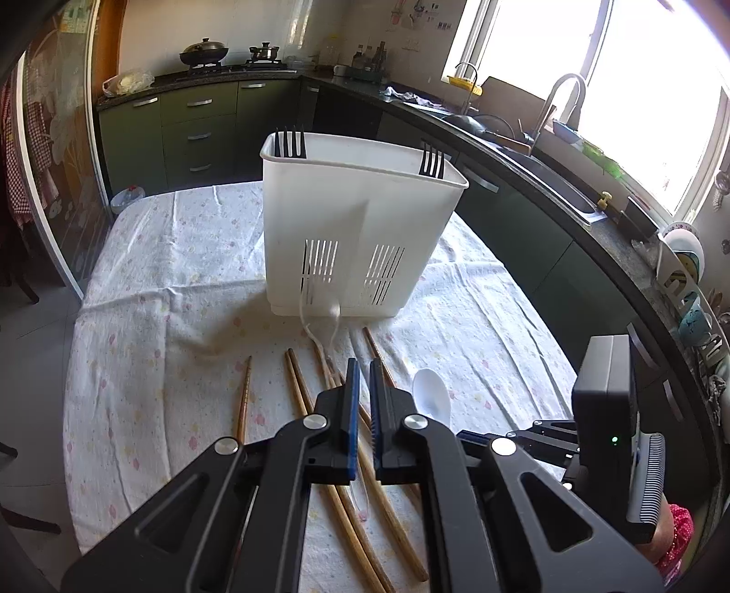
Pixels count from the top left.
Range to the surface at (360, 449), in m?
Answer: 0.197
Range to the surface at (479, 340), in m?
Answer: 0.298
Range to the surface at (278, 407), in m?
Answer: 0.205
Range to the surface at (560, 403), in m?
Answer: 0.259
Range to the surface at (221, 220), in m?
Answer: 0.339
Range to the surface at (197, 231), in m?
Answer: 0.315
